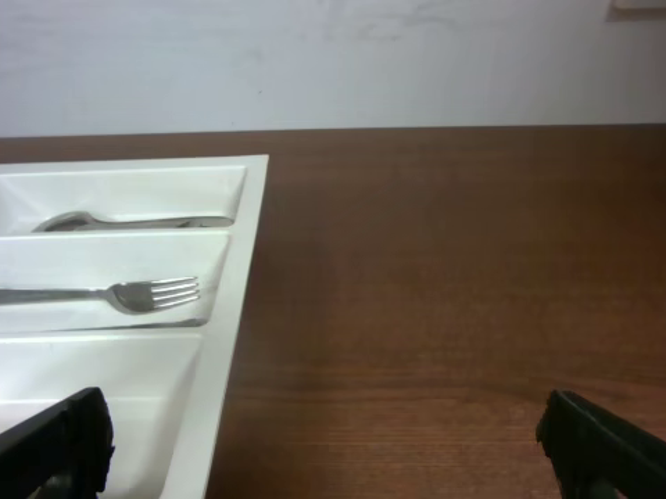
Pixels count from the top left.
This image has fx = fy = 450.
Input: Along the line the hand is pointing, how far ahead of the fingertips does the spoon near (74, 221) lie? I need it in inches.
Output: Estimated 12.8 inches.
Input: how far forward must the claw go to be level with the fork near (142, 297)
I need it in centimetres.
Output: Roughly 22.1 centimetres.
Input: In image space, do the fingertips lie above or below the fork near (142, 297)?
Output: The fingertips appear below the fork near (142, 297) in the picture.
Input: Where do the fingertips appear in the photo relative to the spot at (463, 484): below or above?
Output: In the photo, the fingertips are above the spot at (463, 484).
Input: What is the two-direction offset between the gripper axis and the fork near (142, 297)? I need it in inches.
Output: The gripper should go 5.5 inches left and 4.1 inches down.
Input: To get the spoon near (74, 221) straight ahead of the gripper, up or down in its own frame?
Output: The gripper should go down.
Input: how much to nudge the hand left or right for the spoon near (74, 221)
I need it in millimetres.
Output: Probably 241 millimetres left.
